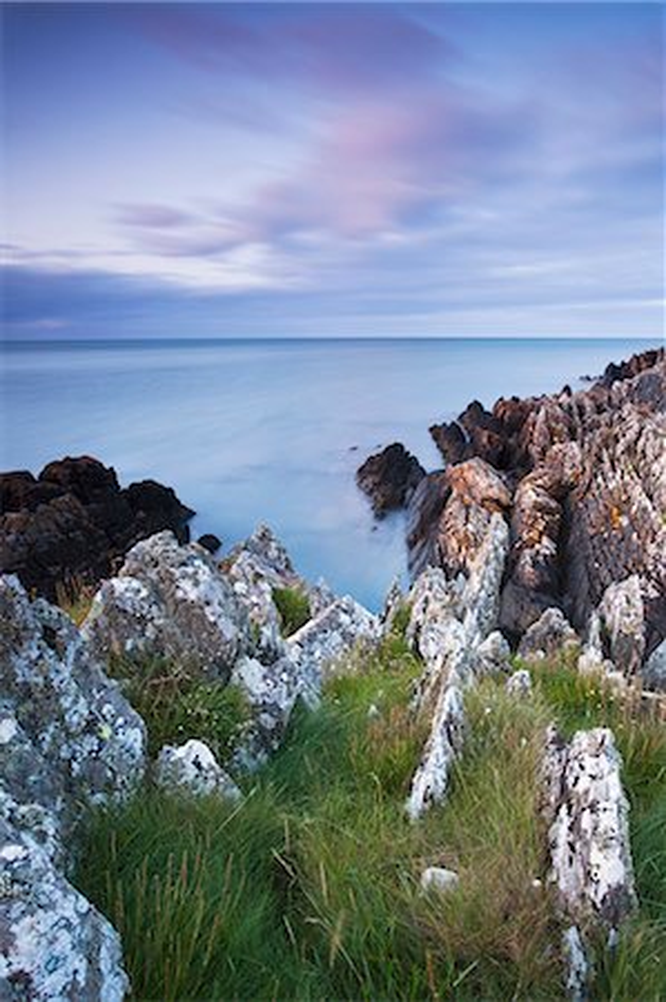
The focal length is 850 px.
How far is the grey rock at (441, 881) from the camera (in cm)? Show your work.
Opposite edges: (419, 879), (459, 879)
Physical span ≈ 18.3 cm
Apparent span = 459 − 419 = 40 px
Depth = focal length × physical span ÷ apparent span = 850 × 18.3 ÷ 40 = 388.9 cm
